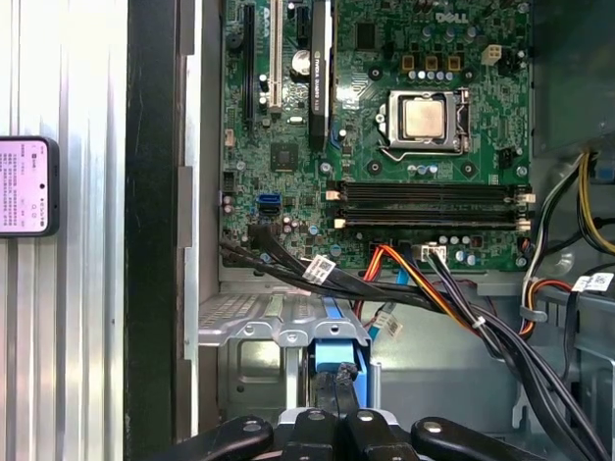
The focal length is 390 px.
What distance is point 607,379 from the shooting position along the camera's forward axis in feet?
0.932

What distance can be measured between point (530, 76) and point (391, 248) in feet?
0.638

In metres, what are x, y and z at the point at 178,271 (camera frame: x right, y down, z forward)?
(-0.050, 0.016, 0.150)

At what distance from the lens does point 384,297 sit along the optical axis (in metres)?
0.248

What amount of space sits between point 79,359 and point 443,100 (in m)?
0.363

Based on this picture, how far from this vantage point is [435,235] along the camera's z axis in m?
0.304

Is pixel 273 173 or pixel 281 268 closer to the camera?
pixel 281 268

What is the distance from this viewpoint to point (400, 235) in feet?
0.997

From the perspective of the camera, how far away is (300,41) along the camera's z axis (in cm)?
30.6

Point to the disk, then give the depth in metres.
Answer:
(335, 352), 0.164 metres

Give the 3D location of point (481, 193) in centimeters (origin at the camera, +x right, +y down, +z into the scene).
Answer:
(13.7, -2.9, 30.4)

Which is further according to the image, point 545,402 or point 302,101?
point 302,101

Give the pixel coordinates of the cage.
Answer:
(262, 340)

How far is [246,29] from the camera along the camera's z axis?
0.306 metres

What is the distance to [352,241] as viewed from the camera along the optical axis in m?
0.306

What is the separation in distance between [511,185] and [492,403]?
18.5cm

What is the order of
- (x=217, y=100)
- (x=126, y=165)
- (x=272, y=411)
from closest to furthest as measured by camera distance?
(x=126, y=165) → (x=217, y=100) → (x=272, y=411)

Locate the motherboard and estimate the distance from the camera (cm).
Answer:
(387, 124), 30.7 cm

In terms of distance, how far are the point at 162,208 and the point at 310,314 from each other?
0.316 ft

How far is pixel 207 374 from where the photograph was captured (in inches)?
10.99
